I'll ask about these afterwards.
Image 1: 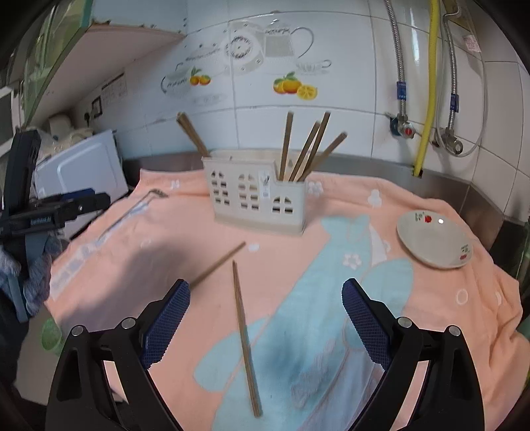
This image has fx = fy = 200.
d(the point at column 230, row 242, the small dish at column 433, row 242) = 16 inches
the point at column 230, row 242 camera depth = 15 inches
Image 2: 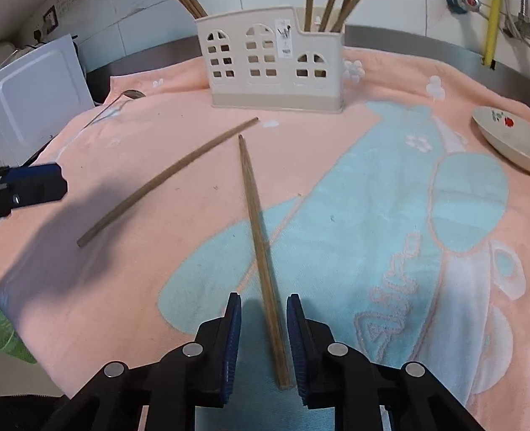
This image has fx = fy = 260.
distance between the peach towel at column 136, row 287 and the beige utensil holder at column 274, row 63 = 11 inches
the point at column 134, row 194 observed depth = 9 inches
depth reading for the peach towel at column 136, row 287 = 6 inches
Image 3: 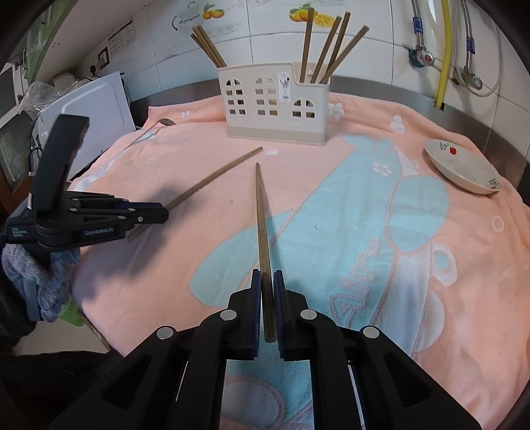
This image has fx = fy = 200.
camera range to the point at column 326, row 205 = 8 inches
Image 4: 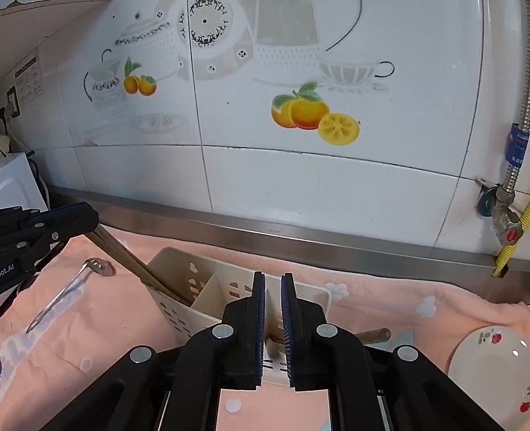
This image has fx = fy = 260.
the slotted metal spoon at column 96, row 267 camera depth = 16 inches
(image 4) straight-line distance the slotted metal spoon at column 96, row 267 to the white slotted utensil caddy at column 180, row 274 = 10 inches
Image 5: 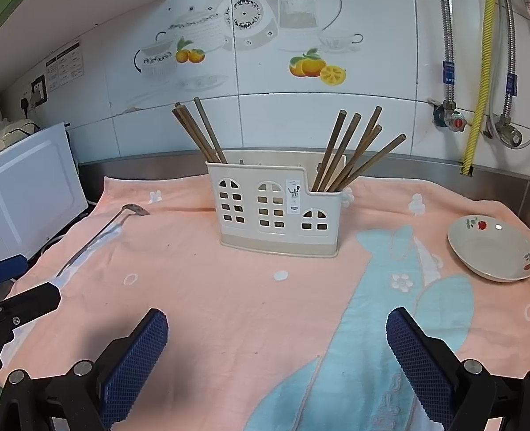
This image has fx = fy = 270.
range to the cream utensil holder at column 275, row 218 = 15 inches
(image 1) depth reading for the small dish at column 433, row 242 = 12 inches
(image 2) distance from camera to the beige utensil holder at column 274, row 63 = 11 inches
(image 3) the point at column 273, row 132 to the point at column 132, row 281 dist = 12 inches
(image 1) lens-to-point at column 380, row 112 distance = 14 inches
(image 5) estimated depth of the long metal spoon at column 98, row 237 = 18 inches
